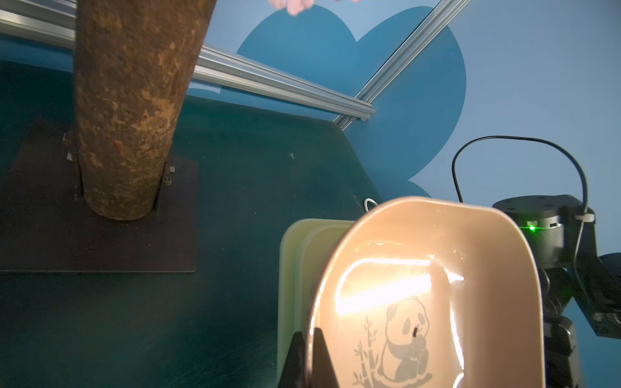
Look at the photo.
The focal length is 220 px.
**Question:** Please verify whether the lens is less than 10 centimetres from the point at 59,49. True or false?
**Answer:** false

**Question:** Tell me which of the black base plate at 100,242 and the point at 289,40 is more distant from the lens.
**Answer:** the point at 289,40

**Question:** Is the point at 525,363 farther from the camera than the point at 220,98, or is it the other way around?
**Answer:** the point at 220,98

